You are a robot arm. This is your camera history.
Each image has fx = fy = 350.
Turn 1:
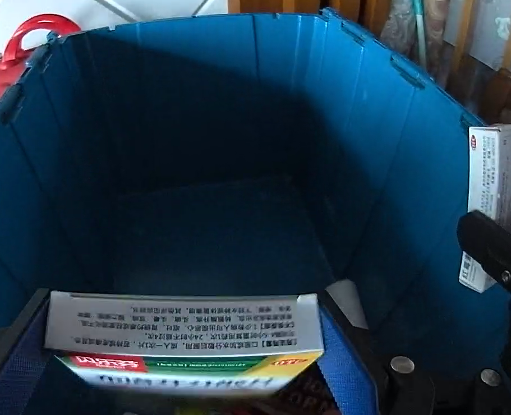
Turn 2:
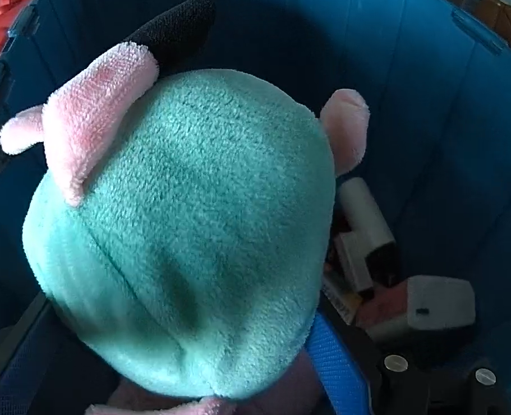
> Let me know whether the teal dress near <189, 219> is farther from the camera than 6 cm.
Yes
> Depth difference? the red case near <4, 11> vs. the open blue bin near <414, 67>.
9.5 cm
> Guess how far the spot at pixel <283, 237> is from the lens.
8.4 cm
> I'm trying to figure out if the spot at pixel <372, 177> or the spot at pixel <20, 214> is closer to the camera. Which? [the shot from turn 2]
The spot at pixel <20, 214>
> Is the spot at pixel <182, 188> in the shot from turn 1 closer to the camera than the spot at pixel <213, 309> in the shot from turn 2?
No
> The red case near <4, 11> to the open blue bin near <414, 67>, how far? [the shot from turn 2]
63.5 cm
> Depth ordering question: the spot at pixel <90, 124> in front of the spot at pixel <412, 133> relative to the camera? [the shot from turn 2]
Yes
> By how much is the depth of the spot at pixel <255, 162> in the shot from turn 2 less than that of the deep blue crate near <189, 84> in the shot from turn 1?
38.9 cm
